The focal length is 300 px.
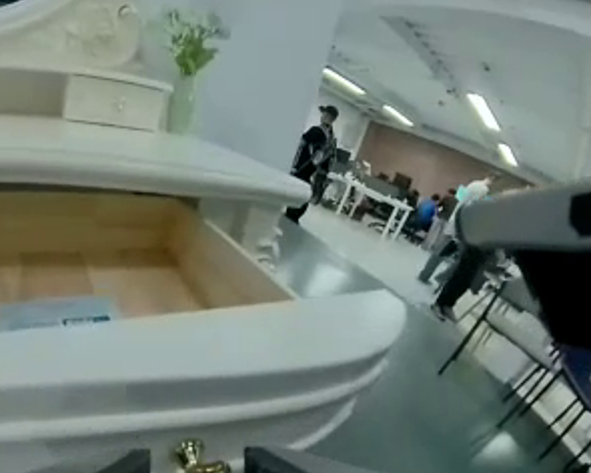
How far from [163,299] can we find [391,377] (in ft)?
5.072

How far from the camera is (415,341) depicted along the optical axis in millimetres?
2053

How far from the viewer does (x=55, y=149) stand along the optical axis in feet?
0.649

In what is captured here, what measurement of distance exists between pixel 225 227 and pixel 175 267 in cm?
9.1

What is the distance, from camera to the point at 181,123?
0.613 metres

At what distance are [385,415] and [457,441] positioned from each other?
42.6 centimetres

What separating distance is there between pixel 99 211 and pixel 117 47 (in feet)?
1.351

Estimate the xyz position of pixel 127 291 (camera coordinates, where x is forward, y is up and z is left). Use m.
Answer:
(0.273, -0.054, 0.171)

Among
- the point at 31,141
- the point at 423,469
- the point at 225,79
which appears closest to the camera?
the point at 31,141

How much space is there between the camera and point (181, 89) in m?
0.584

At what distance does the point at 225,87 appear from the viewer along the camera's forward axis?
0.725m

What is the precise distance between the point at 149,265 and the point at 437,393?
1.766m

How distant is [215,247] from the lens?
0.317 metres

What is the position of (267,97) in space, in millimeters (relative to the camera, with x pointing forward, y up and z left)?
(835, 386, 61)

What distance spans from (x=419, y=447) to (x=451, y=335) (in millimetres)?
1514

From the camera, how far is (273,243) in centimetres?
44.7

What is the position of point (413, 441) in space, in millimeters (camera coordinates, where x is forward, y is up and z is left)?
(1147, -834, -565)

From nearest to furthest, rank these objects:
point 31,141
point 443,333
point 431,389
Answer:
1. point 31,141
2. point 431,389
3. point 443,333

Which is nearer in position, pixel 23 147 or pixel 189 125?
pixel 23 147

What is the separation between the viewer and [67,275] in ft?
0.824

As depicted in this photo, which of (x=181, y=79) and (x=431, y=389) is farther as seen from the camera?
(x=431, y=389)

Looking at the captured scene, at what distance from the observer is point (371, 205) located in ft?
18.850
